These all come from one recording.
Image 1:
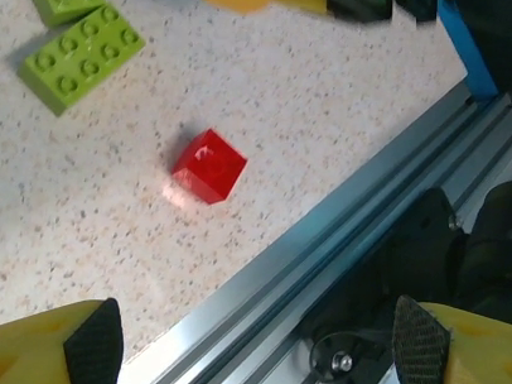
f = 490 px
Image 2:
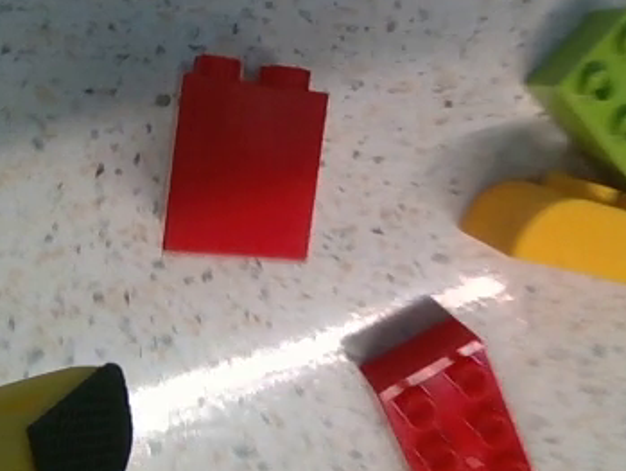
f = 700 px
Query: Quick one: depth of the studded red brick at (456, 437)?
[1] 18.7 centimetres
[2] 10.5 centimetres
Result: 1
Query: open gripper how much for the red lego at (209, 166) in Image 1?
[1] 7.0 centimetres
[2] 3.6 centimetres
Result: 2
